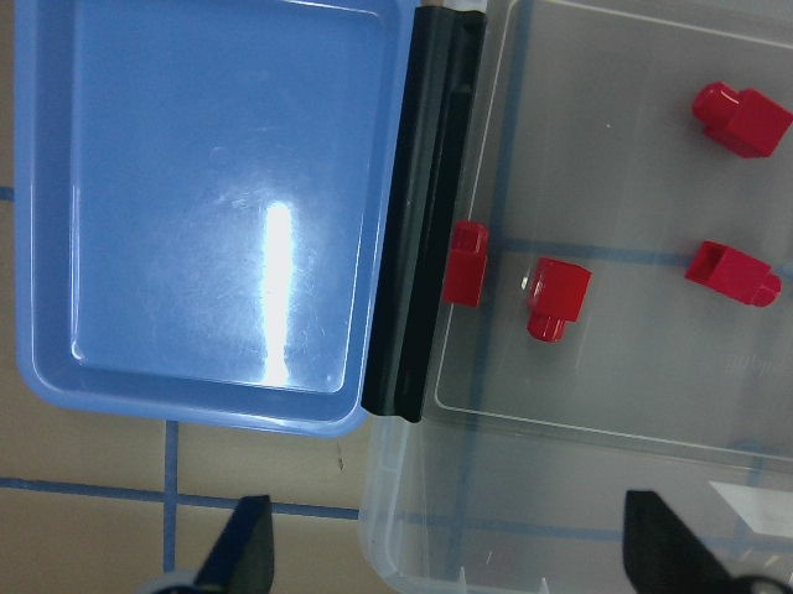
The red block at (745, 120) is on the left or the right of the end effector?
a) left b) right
b
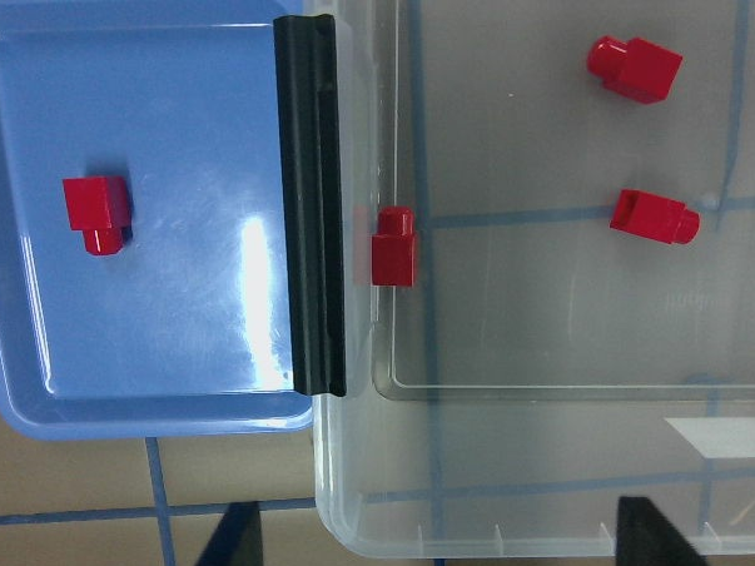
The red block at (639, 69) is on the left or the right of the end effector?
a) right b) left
a
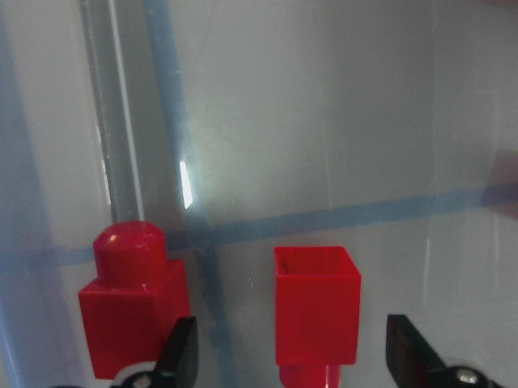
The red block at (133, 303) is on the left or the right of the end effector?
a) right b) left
b
